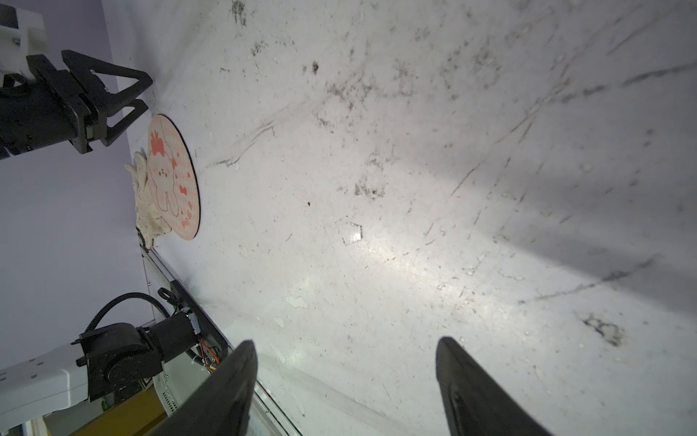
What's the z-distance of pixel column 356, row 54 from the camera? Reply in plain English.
Relative to the camera, pixel column 356, row 54 sits at a depth of 15 cm.
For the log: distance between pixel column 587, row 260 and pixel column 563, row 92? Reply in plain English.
The Euclidean distance from pixel column 587, row 260 to pixel column 563, row 92 measures 7 cm.
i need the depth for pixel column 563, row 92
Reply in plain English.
The distance from the camera to pixel column 563, row 92 is 10 cm.
